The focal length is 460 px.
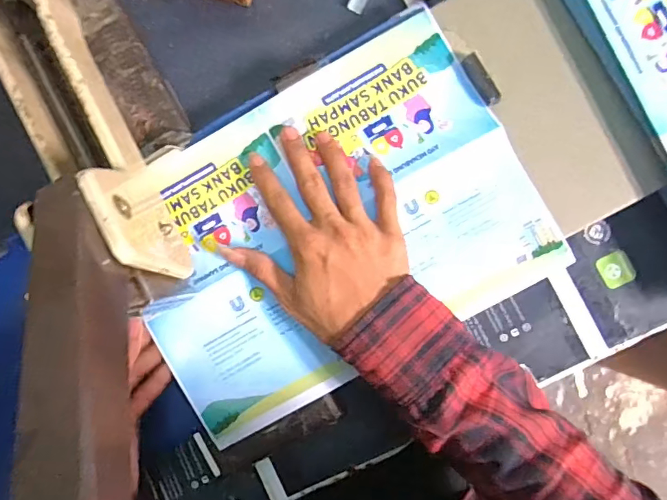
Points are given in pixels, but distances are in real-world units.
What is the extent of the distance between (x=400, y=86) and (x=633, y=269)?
0.23 metres

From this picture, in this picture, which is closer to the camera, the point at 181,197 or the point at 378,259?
the point at 378,259

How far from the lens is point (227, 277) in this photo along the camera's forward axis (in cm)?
34.8

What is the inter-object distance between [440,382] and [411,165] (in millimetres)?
157

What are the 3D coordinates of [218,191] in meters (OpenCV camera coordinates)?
(-0.091, -0.046, 0.358)

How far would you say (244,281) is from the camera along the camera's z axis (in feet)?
1.15

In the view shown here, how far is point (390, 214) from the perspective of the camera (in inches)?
13.25

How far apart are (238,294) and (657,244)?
32.2cm

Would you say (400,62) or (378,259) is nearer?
(378,259)

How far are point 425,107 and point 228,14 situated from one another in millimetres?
187

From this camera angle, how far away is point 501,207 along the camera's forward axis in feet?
1.16

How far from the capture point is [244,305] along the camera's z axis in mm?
350

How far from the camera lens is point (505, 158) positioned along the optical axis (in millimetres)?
348

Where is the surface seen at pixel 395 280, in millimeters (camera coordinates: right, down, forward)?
(41, 21, 320)

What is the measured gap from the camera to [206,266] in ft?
1.15

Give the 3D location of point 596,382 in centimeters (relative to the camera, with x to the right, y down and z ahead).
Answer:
(62.6, 31.7, 115.4)

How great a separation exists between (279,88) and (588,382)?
112.4 centimetres

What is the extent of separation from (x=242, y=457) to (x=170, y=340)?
0.11m

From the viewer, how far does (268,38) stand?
38.8 cm

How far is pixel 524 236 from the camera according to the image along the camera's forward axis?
352mm
